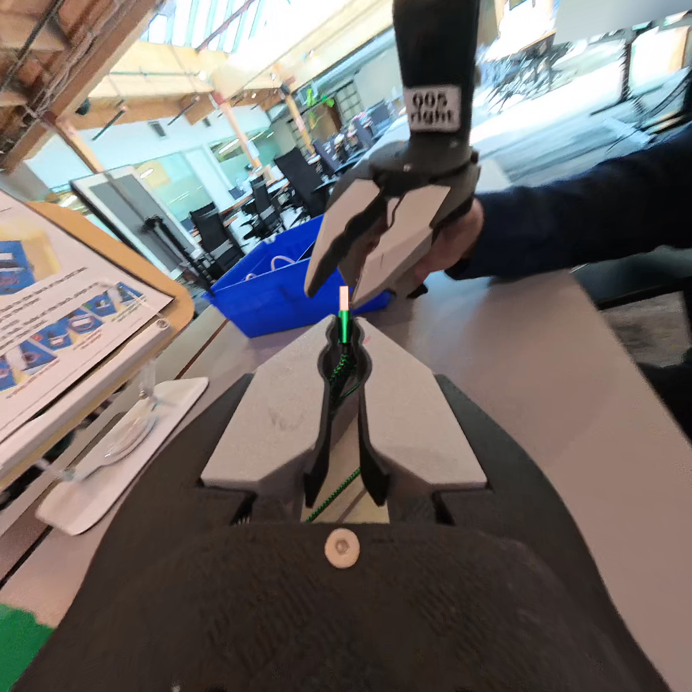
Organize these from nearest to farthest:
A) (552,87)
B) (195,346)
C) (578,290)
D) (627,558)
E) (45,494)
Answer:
(627,558) → (578,290) → (45,494) → (195,346) → (552,87)

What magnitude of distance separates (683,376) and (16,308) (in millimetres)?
703

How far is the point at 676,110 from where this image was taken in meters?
2.058

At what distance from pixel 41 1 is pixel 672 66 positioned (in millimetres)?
6696

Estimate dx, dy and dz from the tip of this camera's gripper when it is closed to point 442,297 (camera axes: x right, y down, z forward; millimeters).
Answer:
(118, -44, 201)

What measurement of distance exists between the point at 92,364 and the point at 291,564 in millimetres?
369

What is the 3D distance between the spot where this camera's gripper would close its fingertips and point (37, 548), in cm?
46.2

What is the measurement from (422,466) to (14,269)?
0.469 meters

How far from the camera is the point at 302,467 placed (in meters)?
0.068

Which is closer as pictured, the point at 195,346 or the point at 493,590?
the point at 493,590

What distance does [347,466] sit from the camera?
23.4 centimetres

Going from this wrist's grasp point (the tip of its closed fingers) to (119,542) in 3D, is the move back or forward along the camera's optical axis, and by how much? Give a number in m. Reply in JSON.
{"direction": "back", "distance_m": 0.099}

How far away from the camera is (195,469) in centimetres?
6.6

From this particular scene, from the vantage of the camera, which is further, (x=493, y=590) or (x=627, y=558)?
(x=627, y=558)

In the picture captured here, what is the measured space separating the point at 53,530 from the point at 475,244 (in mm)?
570

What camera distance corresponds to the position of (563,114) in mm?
3436

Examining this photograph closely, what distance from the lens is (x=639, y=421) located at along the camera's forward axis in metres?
0.171

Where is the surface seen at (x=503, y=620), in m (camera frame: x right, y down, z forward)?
(0.023, 0.040, 0.042)

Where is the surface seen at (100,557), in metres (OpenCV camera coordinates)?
(-0.044, 0.038, 0.052)

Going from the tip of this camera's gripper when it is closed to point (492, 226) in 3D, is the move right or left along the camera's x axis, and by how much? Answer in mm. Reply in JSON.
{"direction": "right", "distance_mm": 142}

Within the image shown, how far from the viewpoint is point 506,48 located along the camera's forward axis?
4.601 metres

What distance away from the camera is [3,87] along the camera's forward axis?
345.0 centimetres

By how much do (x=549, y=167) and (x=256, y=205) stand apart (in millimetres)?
3138

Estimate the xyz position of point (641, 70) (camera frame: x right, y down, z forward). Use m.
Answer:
(3.162, -2.949, 3.112)

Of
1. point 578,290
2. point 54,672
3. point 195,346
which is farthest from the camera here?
point 195,346

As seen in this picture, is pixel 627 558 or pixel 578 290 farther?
pixel 578 290

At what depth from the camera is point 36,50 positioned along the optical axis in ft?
12.236
